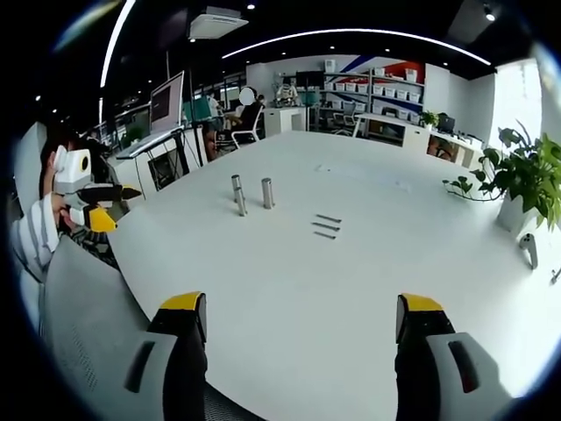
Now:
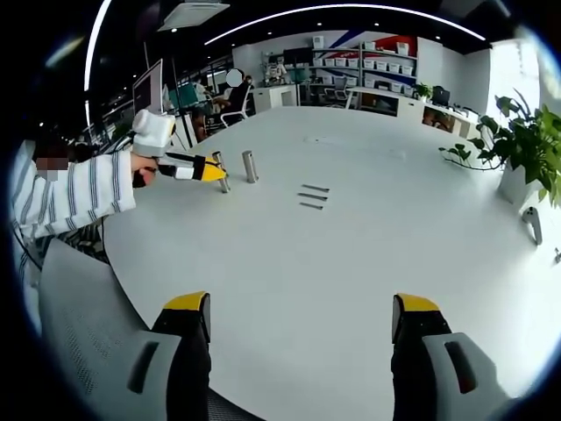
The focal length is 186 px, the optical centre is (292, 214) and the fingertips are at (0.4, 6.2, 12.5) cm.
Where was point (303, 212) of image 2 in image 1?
[316, 241]
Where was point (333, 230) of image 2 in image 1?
[344, 258]
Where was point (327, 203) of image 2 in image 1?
[339, 234]
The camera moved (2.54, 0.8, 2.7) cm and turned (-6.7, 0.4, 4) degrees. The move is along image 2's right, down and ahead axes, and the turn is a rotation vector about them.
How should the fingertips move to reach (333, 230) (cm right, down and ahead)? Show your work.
In image 1: (344, 258)
Lens distortion: too large to triangulate
Depth by eye ≈ 25.9 cm
Right of the camera = (x - centre x) × depth / focal length = (333 - 292) × 25.9 / 186 = 5.7 cm
Down from the camera = (y - centre y) × depth / focal length = (230 - 214) × 25.9 / 186 = 2.2 cm
From the fingertips = (right, down, depth) - fingertips = (5.7, 2.2, 25.9) - (0.4, 6.2, 12.5) = (5.3, -4.0, 13.4) cm
Would the fingertips close on that exact spot? no
